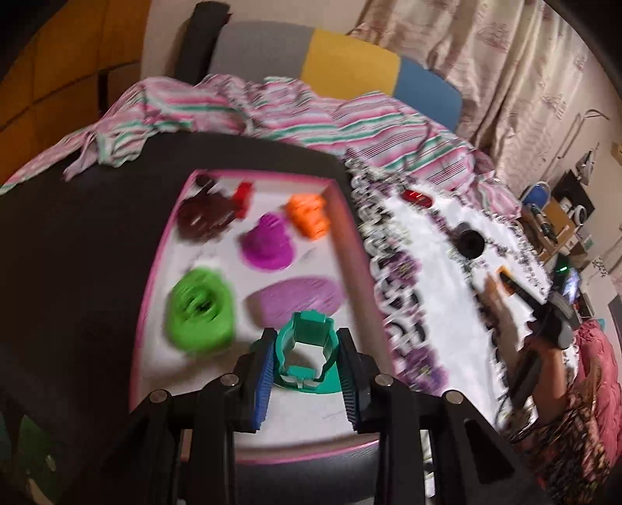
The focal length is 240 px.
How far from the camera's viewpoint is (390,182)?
43.4cm

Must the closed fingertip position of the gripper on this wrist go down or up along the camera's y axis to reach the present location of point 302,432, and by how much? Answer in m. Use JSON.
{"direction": "down", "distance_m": 0.084}

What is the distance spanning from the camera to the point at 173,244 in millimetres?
215

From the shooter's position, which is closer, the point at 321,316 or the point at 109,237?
the point at 321,316

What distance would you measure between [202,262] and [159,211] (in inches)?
4.30

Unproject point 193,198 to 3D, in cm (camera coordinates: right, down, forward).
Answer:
(-11.6, -7.5, 21.8)

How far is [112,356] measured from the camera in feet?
0.469

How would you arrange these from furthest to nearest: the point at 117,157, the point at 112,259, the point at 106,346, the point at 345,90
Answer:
the point at 345,90 > the point at 117,157 > the point at 112,259 > the point at 106,346

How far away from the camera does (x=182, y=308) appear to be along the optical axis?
0.148m

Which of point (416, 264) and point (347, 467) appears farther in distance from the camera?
point (416, 264)

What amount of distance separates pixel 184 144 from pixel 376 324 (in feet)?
1.444

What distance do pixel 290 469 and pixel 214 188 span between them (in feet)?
1.031

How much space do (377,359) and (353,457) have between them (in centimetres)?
8.7

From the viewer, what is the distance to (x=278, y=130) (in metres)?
0.549

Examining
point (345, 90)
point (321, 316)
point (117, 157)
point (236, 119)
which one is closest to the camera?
point (321, 316)

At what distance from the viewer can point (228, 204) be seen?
22.9 cm

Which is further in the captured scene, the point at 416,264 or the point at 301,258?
the point at 416,264

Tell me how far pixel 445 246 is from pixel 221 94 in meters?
0.817

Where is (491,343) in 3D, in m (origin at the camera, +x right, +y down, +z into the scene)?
(0.260, 0.101, 0.248)

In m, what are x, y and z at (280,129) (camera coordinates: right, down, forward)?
(-0.066, -0.376, 0.550)

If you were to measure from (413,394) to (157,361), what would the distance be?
0.176 metres

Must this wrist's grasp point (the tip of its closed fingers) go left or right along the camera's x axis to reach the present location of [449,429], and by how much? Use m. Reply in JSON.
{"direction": "right", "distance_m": 0.044}

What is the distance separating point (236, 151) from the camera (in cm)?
37.7

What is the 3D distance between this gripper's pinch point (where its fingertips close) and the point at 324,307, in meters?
0.063

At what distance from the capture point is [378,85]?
722mm

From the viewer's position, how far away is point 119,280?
7.29 inches

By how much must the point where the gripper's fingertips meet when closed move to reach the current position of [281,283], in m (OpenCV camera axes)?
(-0.020, -0.025, 0.065)
